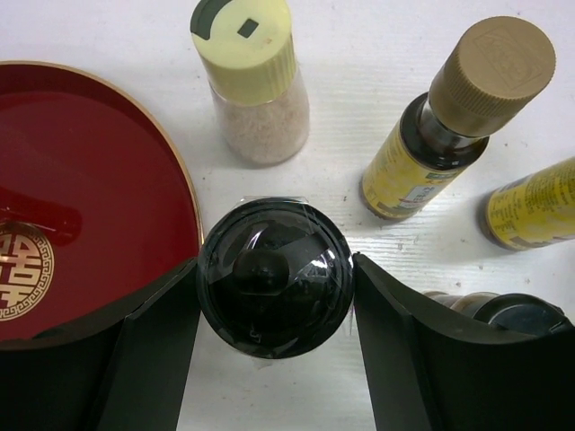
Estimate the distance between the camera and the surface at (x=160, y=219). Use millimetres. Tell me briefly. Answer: About 250 millimetres from the camera.
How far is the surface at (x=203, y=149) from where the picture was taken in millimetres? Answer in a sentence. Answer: Its depth is about 263 millimetres.
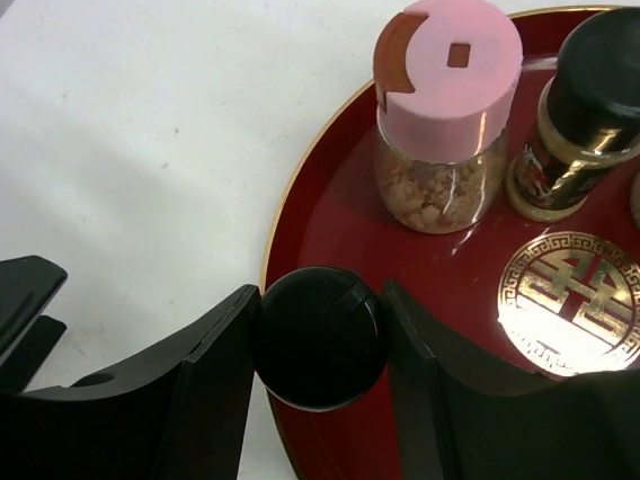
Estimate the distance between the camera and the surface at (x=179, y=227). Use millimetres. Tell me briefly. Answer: About 270 millimetres from the camera.
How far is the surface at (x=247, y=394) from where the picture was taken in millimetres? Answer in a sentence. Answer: Its depth is about 128 millimetres.
